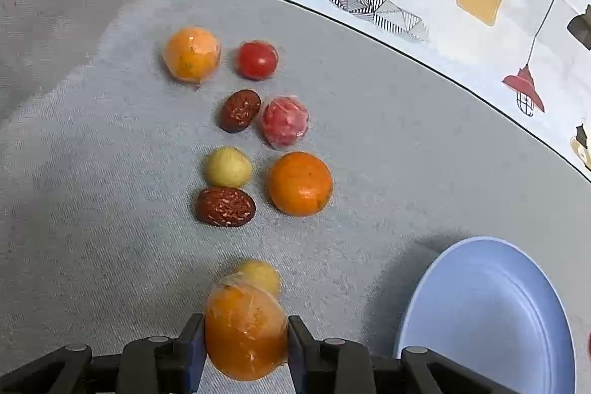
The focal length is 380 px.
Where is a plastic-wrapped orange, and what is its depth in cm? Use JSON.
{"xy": [246, 322], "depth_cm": 13.1}
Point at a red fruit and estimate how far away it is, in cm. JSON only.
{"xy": [258, 60], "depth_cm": 24.4}
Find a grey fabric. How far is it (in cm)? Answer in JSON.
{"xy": [24, 220], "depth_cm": 18.3}
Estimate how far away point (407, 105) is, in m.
0.295
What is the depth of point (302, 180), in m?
0.206
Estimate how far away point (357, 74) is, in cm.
29.4
